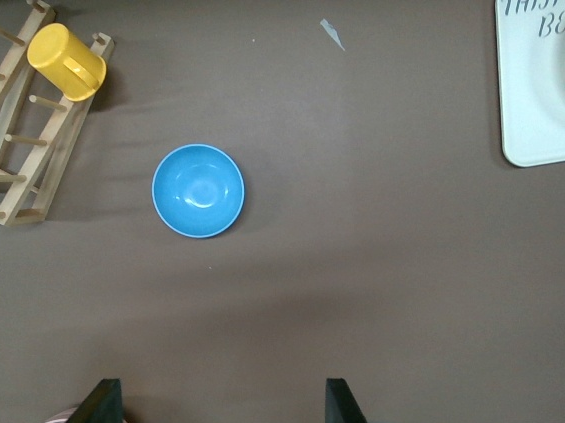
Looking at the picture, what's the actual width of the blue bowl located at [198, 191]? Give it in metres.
0.137 metres

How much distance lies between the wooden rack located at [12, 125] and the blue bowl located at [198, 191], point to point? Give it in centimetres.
30.8 centimetres

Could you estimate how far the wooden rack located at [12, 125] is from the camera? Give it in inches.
23.5 inches

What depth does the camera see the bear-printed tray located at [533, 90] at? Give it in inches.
22.1 inches

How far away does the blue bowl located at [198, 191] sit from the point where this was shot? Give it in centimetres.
59.8 centimetres

